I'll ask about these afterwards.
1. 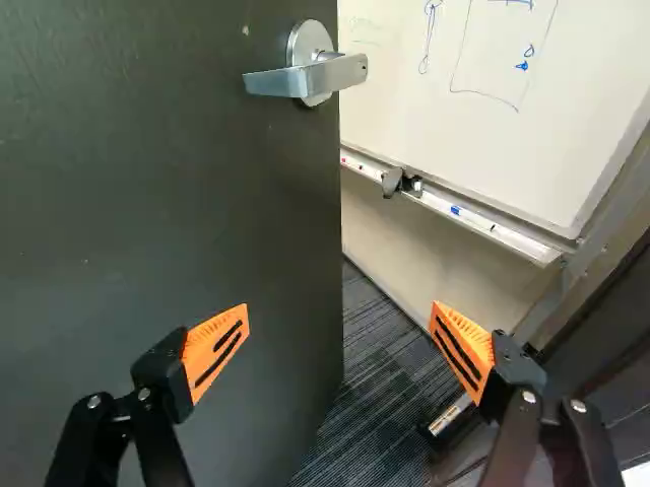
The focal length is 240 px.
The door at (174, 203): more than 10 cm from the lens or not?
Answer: Yes.
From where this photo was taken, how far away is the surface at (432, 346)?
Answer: 105.8 cm.
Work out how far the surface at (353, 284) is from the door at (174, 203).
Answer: 120.5 cm.
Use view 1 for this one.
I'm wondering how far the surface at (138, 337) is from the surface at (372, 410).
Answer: 88.8 cm.
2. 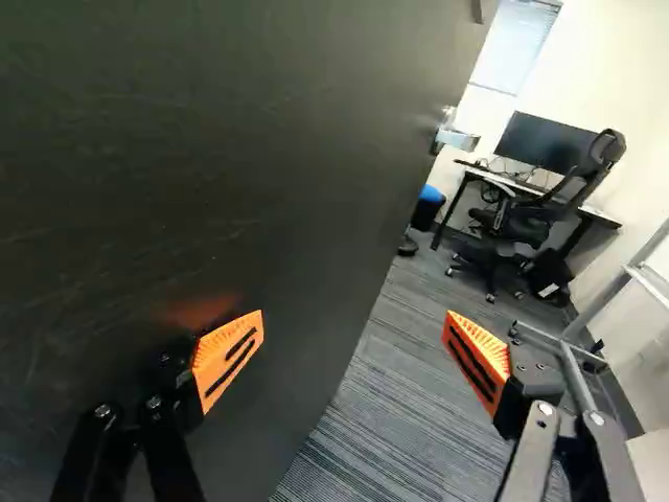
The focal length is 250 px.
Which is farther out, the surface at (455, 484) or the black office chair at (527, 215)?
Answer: The black office chair at (527, 215).
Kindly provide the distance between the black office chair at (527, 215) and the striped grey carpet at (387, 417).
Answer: 158.7 cm.
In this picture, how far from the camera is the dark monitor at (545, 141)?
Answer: 199.6 cm.
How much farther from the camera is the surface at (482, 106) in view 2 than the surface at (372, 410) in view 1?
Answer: 138.5 cm.
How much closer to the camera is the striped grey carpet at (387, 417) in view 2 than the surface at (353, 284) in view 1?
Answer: 36.3 cm.
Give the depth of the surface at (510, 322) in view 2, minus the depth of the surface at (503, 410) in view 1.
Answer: 165.6 cm.
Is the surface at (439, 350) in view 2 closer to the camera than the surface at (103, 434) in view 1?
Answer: No.
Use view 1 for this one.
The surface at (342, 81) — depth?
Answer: 24.1 cm.
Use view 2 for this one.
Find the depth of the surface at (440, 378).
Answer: 121.7 cm.
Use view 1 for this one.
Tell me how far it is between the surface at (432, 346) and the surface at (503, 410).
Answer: 107.2 cm.
